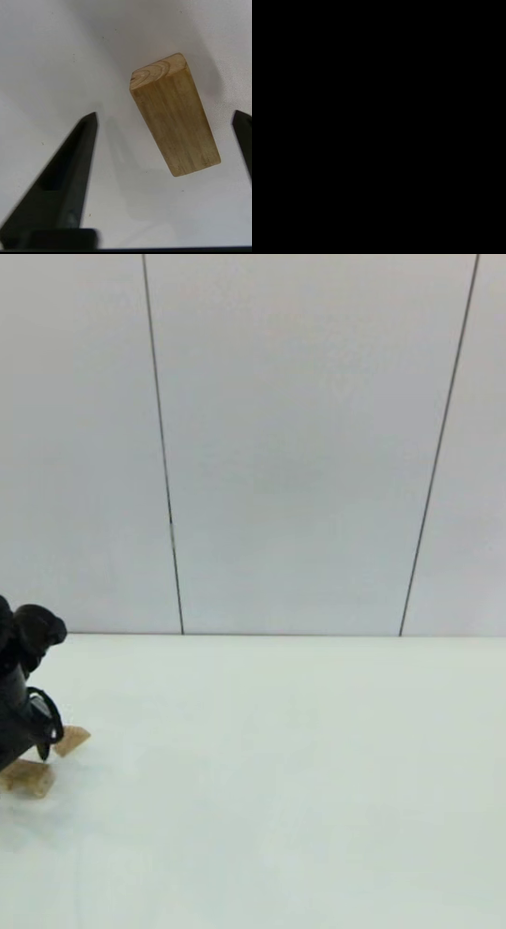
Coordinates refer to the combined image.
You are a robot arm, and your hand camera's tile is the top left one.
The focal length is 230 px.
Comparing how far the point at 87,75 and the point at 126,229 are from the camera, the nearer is the point at 87,75.
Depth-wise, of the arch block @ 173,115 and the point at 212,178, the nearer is the arch block @ 173,115.
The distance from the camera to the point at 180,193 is 0.176 meters.
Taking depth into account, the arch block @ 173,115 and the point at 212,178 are 0.083 meters apart.
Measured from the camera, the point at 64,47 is 0.127 meters away.
